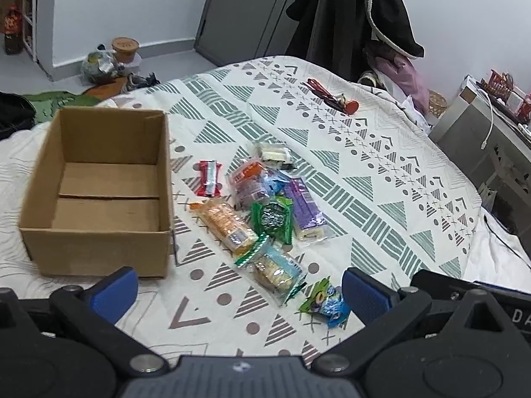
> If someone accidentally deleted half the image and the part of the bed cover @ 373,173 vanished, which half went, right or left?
Right
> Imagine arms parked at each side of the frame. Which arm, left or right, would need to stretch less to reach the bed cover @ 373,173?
Right
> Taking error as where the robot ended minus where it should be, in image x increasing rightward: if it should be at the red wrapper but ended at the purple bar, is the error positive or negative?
Positive
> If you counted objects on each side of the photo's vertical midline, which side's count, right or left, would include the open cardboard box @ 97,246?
Left
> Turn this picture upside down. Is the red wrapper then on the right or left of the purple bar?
Right
